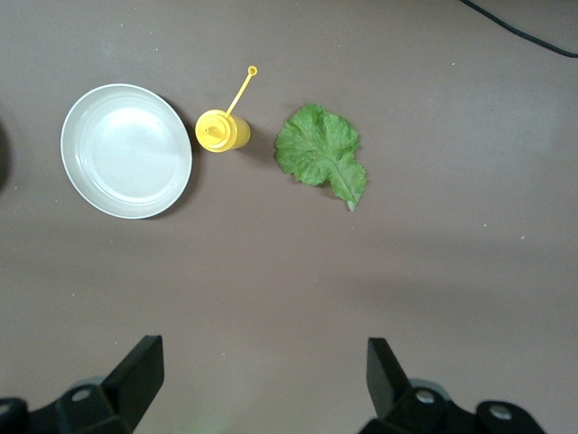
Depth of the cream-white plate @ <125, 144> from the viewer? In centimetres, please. 53.3 cm
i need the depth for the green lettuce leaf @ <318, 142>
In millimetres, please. 518 mm
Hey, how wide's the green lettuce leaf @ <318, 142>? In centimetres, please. 14.2 cm
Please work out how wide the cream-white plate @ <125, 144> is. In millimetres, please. 195 mm
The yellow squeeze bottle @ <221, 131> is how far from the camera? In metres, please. 0.384 m
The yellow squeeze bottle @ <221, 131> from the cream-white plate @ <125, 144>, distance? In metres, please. 0.234 m
